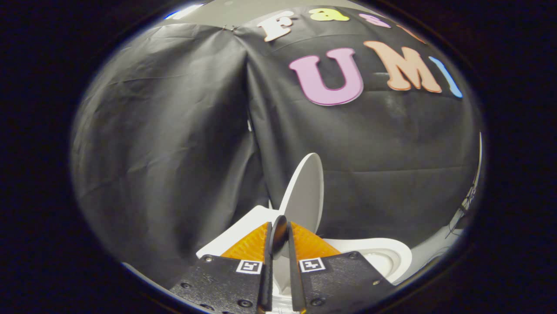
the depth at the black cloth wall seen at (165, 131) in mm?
about 342 mm
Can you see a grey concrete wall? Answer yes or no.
no
